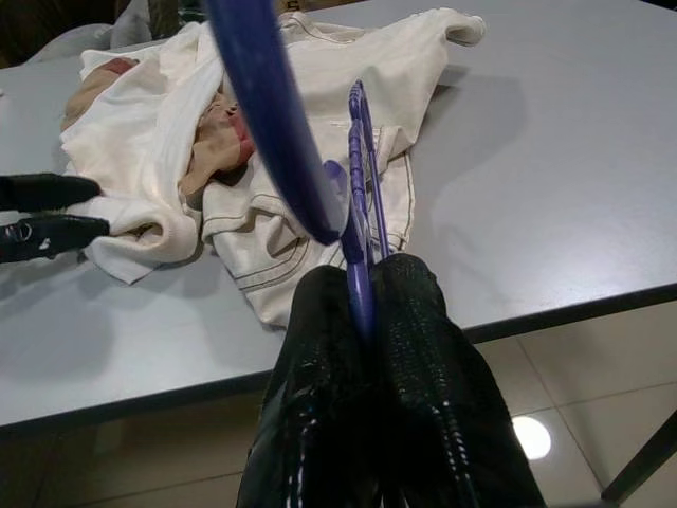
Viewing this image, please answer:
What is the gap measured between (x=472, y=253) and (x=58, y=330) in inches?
10.04

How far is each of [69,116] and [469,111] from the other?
0.368 metres

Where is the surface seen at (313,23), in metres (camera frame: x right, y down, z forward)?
(-0.032, -0.286, 0.539)

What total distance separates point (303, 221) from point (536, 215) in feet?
0.903

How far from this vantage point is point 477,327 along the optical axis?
24.5 centimetres

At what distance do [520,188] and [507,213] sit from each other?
0.103 feet

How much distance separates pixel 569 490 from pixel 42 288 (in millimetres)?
960

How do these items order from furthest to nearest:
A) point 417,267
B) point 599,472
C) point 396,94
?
1. point 599,472
2. point 396,94
3. point 417,267

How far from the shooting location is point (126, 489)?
0.827 meters

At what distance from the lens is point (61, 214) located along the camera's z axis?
0.981ft

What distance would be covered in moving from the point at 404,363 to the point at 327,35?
54.8 centimetres

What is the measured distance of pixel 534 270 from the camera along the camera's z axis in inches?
10.44

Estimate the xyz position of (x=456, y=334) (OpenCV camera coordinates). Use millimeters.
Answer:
(18, 13, 67)

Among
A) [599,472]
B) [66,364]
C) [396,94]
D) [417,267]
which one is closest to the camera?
[417,267]

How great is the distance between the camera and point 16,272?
0.270 m

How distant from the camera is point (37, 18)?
87.1 cm

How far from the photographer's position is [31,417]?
21.6cm

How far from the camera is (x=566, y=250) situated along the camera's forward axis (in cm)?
27.5

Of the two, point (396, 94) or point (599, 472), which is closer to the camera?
point (396, 94)

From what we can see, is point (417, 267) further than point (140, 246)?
No

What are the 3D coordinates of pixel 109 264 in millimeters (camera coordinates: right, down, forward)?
(-147, 9, 274)

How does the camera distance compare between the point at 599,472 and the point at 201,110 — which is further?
the point at 599,472

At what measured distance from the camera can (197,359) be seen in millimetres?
238
